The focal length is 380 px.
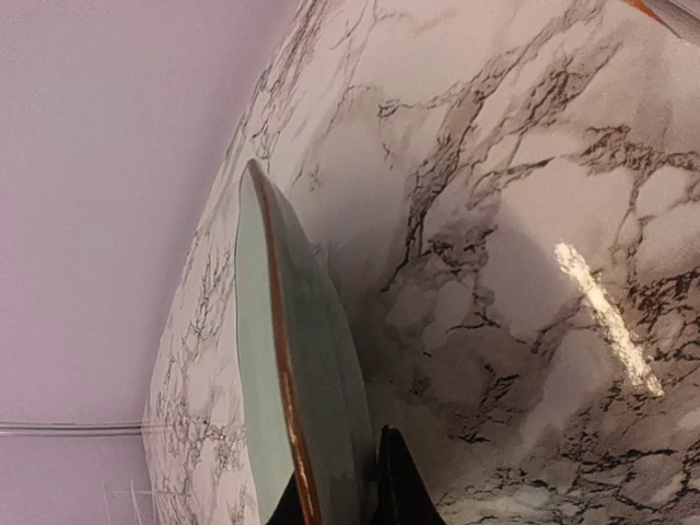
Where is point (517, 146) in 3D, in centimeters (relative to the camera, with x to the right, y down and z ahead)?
(5.7, -3.6, 10.8)

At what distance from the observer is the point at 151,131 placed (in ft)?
1.028

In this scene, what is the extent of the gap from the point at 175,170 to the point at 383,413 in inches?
12.66

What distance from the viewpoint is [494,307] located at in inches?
4.44

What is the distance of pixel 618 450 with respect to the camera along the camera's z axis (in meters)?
0.074

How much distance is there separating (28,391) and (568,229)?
92.0 centimetres

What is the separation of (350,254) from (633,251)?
120mm

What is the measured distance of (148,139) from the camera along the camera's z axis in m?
0.317

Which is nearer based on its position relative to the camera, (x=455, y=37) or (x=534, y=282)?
(x=534, y=282)

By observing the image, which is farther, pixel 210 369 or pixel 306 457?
pixel 210 369

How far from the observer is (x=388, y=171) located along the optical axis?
158 mm

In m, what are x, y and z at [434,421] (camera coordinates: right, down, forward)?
(0.035, 0.060, 0.127)

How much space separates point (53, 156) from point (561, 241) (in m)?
0.404

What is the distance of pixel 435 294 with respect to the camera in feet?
0.437

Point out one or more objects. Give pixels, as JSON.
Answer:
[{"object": "plate", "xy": [295, 361]}]

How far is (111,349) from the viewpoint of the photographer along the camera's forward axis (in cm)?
56.4

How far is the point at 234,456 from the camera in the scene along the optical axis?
0.282 meters

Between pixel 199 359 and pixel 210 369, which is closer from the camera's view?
pixel 210 369
